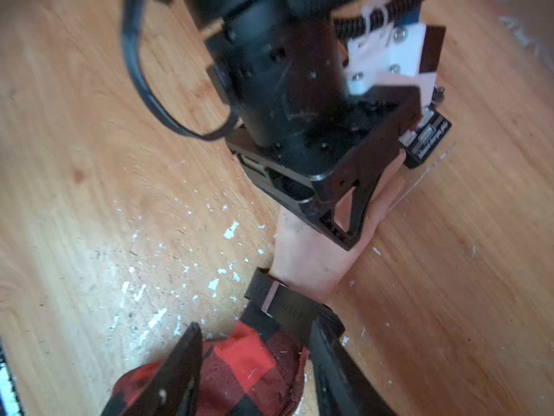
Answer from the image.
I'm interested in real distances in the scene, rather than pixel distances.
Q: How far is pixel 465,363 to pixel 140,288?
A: Approximately 33.2 centimeters.
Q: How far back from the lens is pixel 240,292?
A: Approximately 23.4 centimeters.
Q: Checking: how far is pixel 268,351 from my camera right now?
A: Approximately 16.7 centimeters.
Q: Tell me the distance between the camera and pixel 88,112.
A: Approximately 24.8 centimeters.
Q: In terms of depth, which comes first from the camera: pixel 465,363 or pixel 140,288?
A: Pixel 140,288.
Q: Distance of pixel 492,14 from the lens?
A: Approximately 36.6 centimeters.
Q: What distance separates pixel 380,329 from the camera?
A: Approximately 24.8 centimeters.
